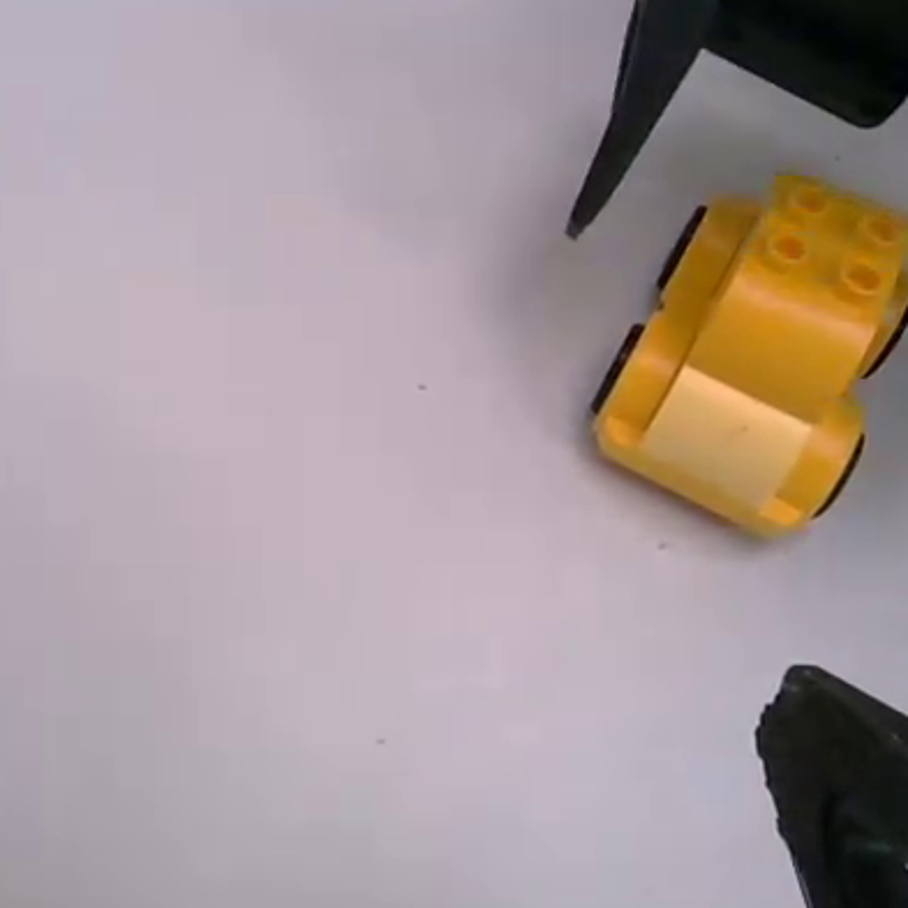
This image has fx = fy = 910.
the car near (758, 347) left-right relation to gripper: right
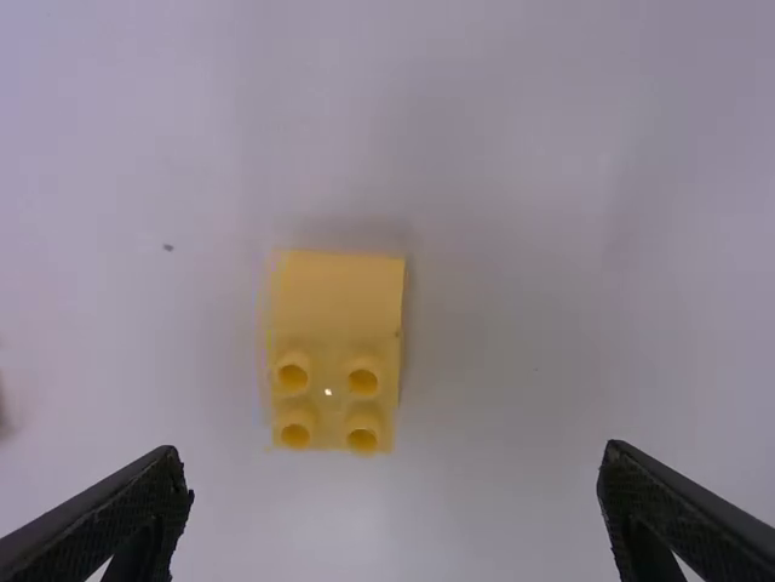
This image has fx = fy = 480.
the block left-right relation to gripper: left
